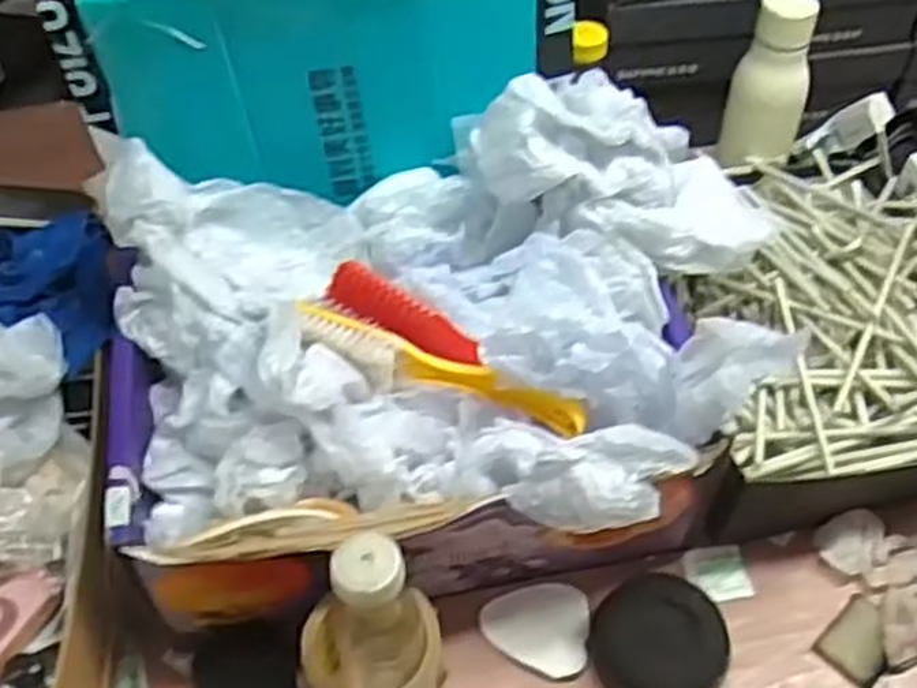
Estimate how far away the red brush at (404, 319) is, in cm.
67.8
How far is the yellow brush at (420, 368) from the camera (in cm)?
66.1
